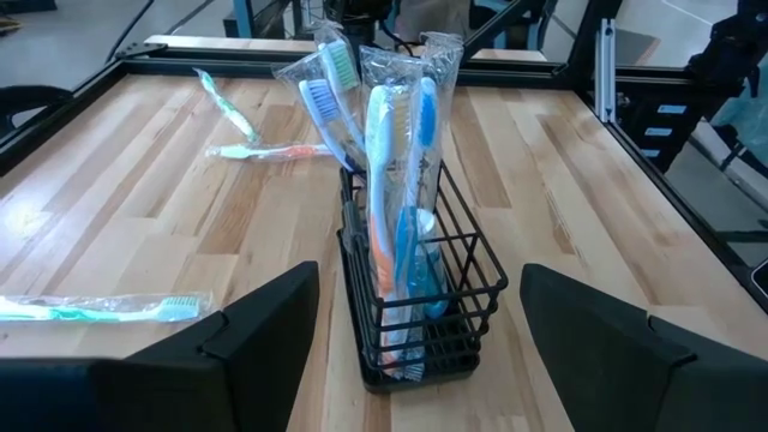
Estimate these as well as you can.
I'm trying to aim at the toothbrush at column 334, row 53 — tell me the sideways and up/down shift. Report lengths in cm. Number only. Use signs: + is right and up. -> -4, 7
how far is the toothbrush at column 334, row 53 in front of gripper along the direction its pointing
Report lengths in cm. Number only. -> 14
